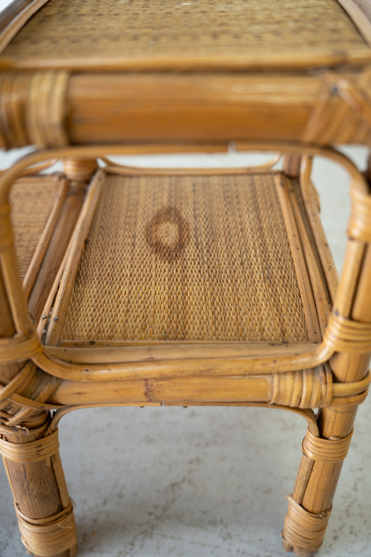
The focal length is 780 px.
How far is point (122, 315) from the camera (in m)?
0.770
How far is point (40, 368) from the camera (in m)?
0.717
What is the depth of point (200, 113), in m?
0.595
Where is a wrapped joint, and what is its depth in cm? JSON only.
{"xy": [303, 388], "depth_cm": 71.4}
